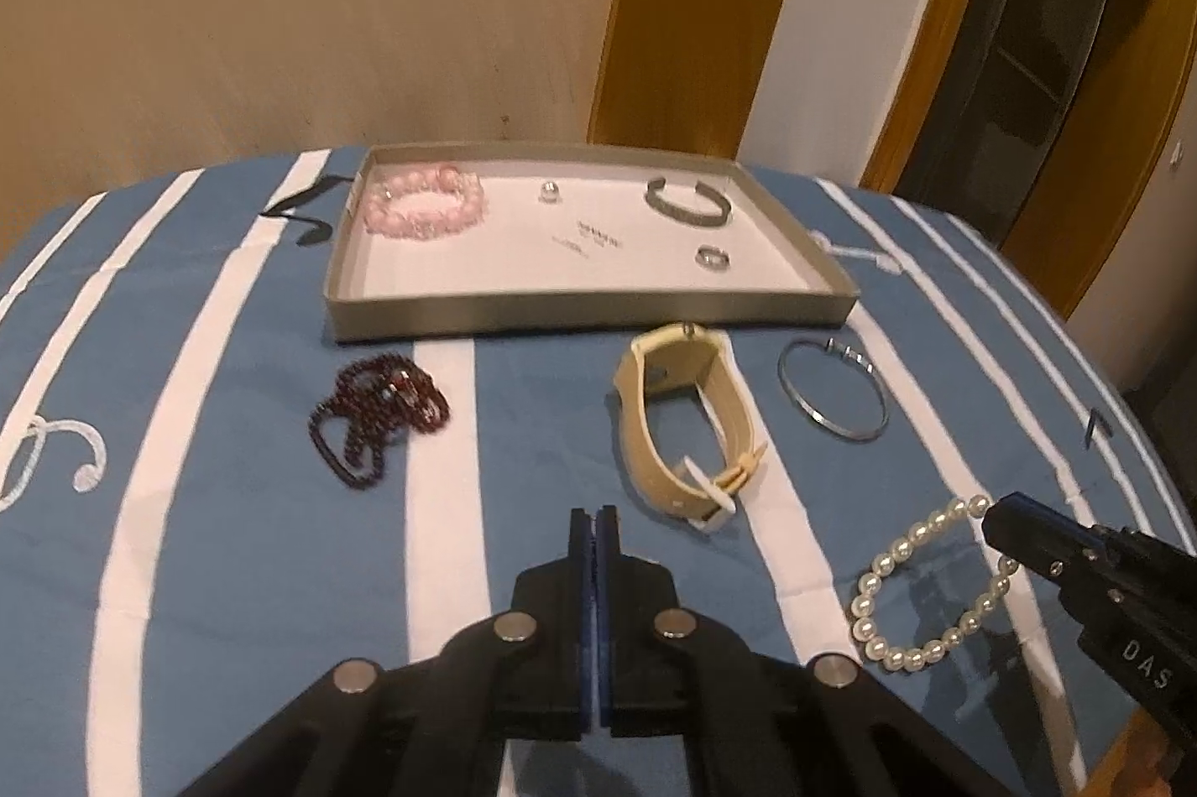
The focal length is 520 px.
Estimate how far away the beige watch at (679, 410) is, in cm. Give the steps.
Physical span ≈ 8.0 cm
Edge pixels: (650, 332), (720, 522)
Apparent span = sqrt((720 - 650)^2 + (522 - 332)^2) = 202 px
Distance from the camera = focal length * physical span / apparent span = 520 * 8.0 / 202 = 20.6 cm
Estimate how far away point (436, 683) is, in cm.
6.4
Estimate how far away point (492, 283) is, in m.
0.273
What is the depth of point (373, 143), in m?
0.429
